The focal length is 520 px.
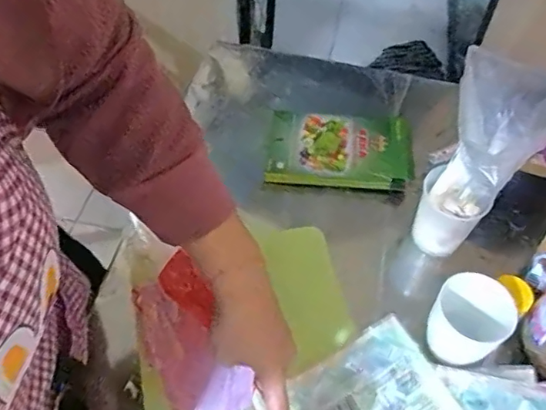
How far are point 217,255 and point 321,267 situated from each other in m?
0.258

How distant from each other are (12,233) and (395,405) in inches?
17.52

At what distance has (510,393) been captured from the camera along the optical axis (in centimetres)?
49.7

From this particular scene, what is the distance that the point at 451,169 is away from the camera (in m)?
0.589

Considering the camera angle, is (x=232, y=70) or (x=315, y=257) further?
(x=232, y=70)

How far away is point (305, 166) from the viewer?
27.67 inches

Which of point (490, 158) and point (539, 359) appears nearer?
point (490, 158)

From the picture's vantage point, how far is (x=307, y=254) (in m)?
0.633

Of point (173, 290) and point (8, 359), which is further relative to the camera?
point (173, 290)

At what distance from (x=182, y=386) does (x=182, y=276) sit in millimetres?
113

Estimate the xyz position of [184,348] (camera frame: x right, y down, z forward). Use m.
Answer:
(-0.094, 0.153, 0.556)

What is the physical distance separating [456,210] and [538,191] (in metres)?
0.134

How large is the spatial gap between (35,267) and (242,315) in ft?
0.724

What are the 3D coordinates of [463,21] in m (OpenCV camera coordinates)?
(0.790, -0.760, 2.111)

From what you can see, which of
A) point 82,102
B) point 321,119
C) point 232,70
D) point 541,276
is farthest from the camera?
point 232,70

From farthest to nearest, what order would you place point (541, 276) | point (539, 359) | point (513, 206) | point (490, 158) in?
point (513, 206), point (541, 276), point (539, 359), point (490, 158)

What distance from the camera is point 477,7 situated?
2.058 metres

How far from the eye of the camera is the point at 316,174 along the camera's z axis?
69.8 centimetres

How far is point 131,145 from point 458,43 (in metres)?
2.068

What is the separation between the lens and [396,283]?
2.323 feet

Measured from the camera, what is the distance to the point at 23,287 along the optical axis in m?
0.207

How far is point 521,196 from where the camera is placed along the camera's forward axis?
2.117 feet

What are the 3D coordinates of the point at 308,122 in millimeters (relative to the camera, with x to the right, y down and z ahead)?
(50, -117, 732)
